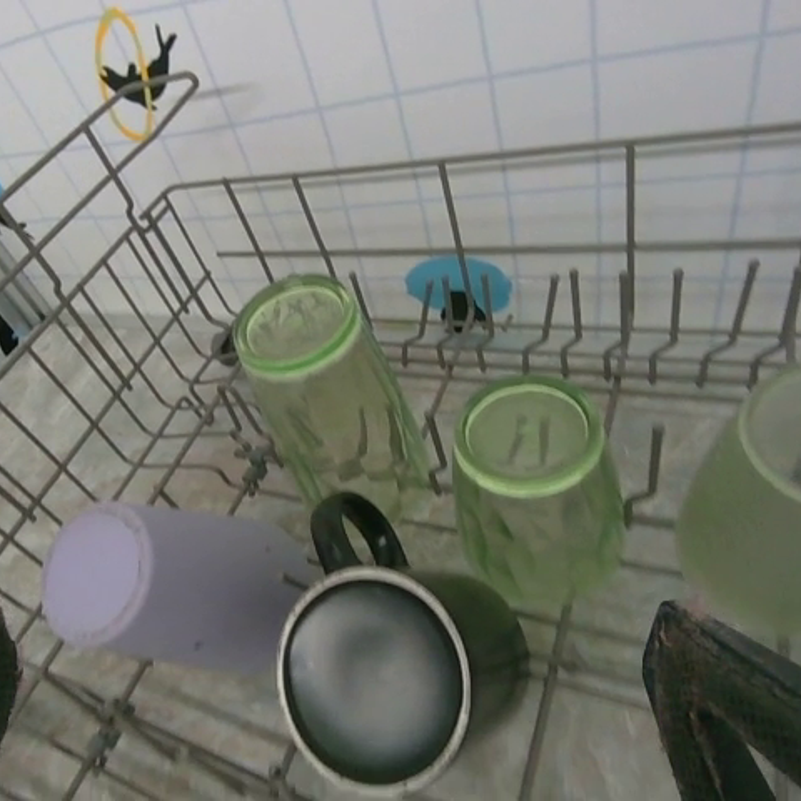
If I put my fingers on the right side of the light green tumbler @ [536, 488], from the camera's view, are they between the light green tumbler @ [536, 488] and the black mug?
no
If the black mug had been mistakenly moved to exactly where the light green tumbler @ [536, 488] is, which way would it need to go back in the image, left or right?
left
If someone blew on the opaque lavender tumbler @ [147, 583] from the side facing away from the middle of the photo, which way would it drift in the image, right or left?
right
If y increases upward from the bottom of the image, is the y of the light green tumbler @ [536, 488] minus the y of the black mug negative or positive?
positive
